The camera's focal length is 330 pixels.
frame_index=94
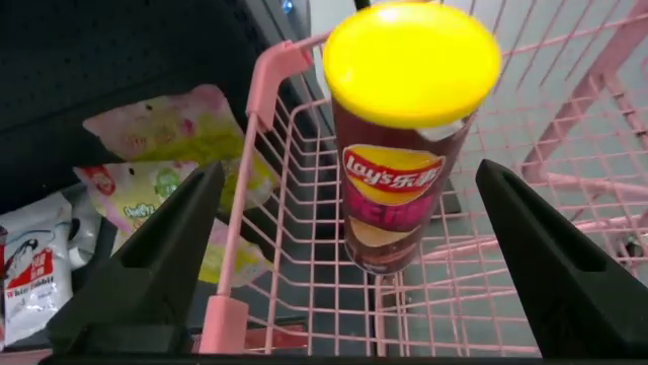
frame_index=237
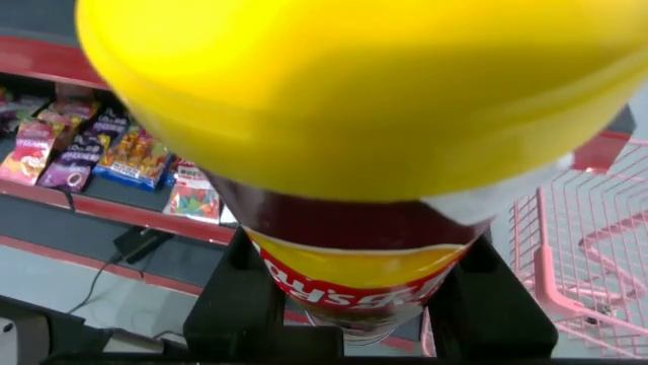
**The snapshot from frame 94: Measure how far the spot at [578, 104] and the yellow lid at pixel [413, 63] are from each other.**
387 millimeters

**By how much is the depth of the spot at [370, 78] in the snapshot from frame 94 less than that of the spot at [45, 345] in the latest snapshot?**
180 millimeters

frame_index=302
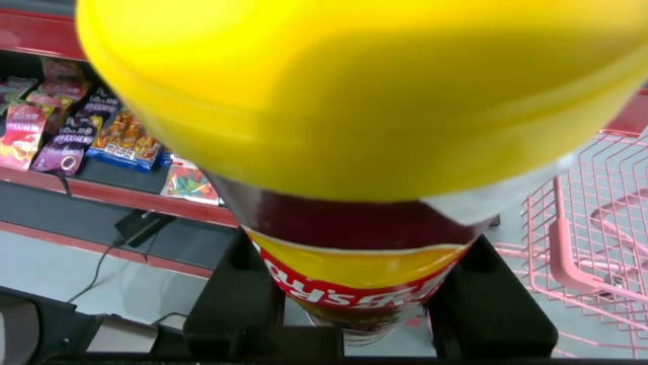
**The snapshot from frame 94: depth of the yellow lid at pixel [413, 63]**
123 millimeters

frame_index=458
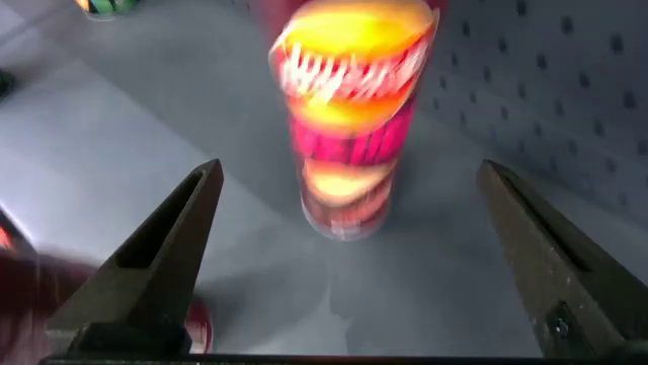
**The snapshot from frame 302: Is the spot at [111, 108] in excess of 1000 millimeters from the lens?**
No

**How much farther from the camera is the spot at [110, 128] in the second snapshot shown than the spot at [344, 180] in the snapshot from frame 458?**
661 millimeters

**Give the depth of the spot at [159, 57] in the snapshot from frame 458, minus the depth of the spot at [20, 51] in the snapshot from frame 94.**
-69 millimeters

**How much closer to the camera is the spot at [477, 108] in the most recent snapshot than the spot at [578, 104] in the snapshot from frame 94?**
136 millimeters

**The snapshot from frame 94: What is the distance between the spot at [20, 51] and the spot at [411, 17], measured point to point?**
505 millimeters

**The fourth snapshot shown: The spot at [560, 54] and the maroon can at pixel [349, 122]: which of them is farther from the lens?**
The spot at [560, 54]

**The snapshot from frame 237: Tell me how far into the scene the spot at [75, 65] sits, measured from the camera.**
363 millimeters

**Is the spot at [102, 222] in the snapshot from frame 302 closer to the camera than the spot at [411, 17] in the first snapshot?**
No

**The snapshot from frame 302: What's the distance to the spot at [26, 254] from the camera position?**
1120 millimeters

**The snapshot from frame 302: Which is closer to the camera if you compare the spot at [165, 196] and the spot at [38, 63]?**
The spot at [165, 196]

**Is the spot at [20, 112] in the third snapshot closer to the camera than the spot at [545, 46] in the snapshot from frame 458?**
No

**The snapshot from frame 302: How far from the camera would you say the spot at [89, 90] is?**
843 millimeters

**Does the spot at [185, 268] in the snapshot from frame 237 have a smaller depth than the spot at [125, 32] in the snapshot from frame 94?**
No

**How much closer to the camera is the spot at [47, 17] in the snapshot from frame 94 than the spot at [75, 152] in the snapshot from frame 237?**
421 millimeters

